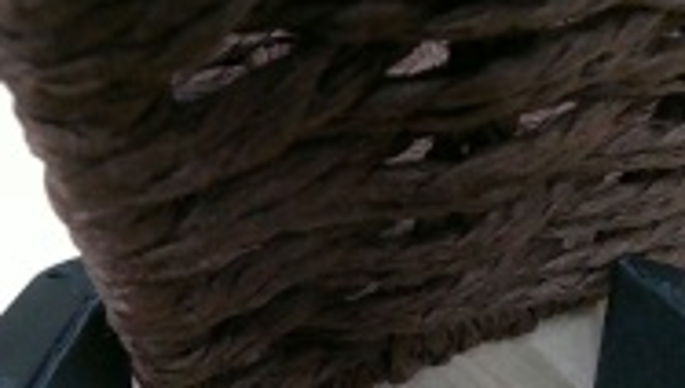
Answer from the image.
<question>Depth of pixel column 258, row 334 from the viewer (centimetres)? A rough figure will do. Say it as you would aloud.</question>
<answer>eight centimetres</answer>
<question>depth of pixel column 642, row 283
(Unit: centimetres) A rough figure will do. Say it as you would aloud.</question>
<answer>nine centimetres</answer>
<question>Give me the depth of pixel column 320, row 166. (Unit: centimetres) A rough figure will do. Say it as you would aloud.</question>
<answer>seven centimetres</answer>
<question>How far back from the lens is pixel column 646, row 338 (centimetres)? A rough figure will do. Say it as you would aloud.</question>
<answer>nine centimetres</answer>
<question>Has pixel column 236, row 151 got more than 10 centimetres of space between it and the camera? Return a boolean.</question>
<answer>false</answer>
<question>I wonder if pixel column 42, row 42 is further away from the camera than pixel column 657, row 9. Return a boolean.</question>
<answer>false</answer>
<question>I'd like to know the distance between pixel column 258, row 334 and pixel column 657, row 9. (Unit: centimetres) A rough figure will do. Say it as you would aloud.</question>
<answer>five centimetres</answer>
